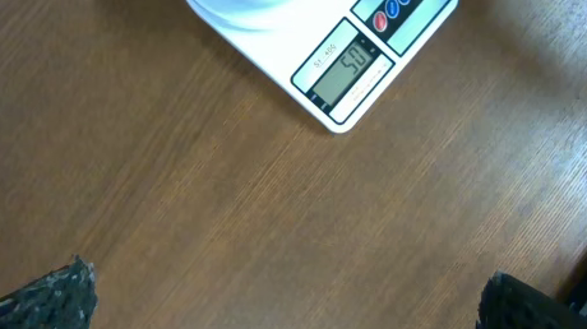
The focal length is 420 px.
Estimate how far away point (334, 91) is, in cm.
32.8
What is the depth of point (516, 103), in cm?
34.5
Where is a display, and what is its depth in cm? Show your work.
Location: (346, 70)
Edge pixels: (322, 97), (365, 48)
Span in the image = sqrt((365 - 322)**2 + (97 - 48)**2) = 65 px
Physical span ~ 5.2 cm
Depth = focal length * physical span / span in the image = 420 * 5.2 / 65 = 33.6 cm
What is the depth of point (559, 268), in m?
0.34
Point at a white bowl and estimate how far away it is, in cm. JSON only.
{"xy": [252, 12], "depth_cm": 30.9}
